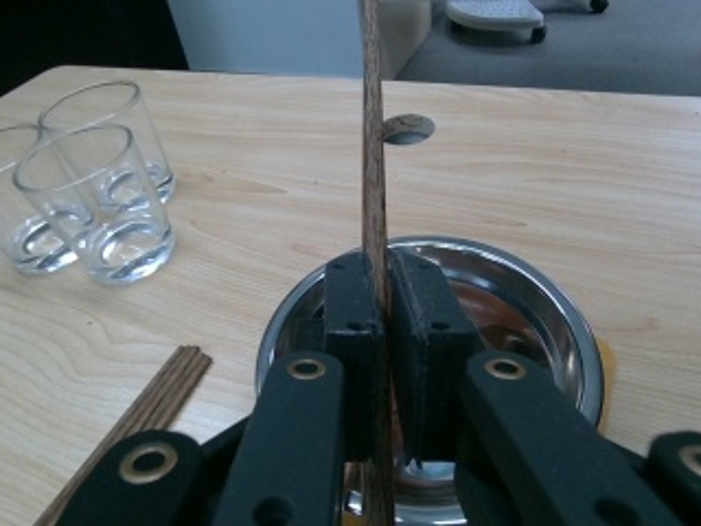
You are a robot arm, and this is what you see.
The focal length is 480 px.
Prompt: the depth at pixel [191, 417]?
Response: 24.3 centimetres

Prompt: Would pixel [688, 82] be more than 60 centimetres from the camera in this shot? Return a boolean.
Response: True

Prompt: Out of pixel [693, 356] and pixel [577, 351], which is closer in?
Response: Pixel [577, 351]

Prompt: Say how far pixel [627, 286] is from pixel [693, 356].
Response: 4.8 centimetres

